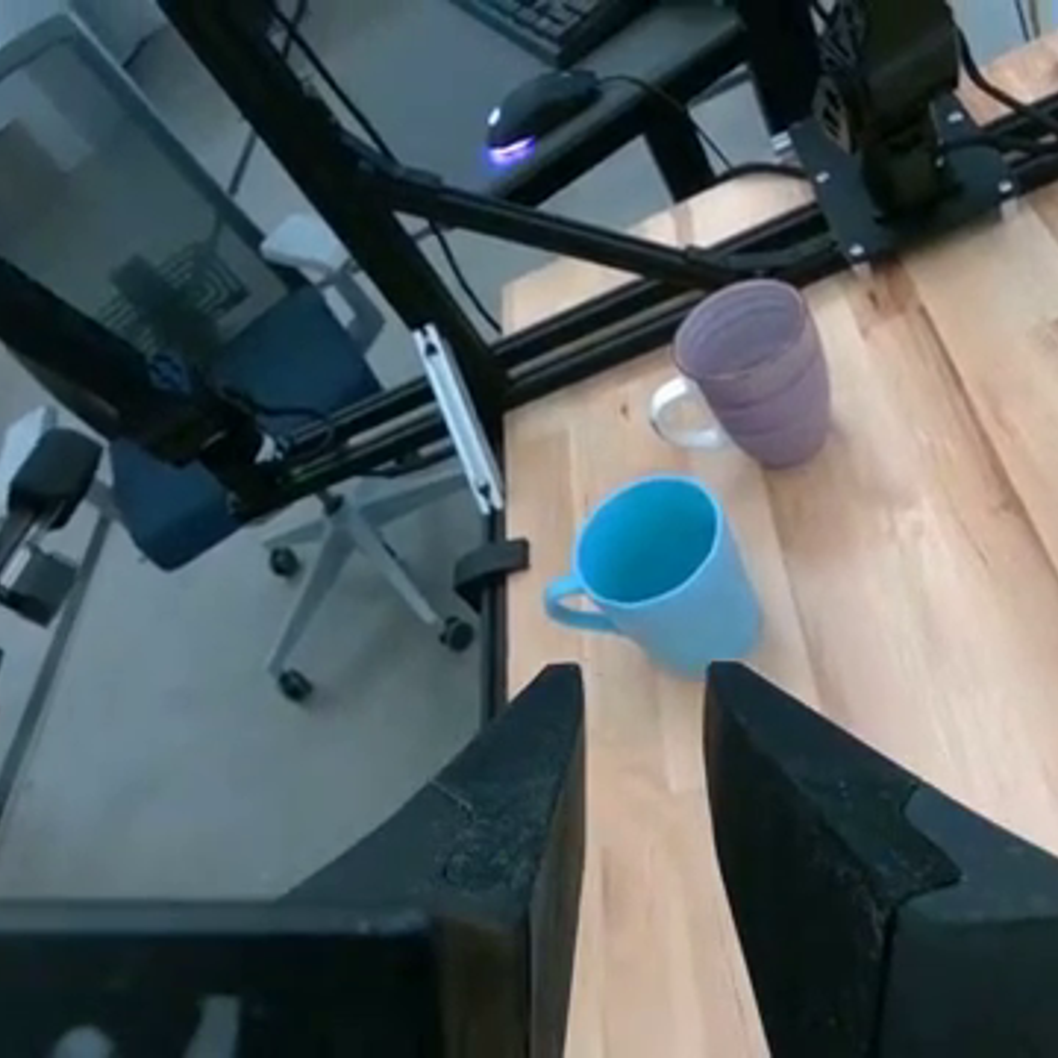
Q: If a bug swapped left and right in a detector, which object would it wrongly call the right one, the handle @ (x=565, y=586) or the light purple mug @ (x=750, y=351)?
A: The handle.
Q: If the camera were pointing due south, would the light purple mug @ (x=750, y=351) be west or east of the handle?
A: West.
Q: After turning the picture upside down, would the handle end up nearer the bottom edge than the light purple mug @ (x=750, y=351)?
A: No.
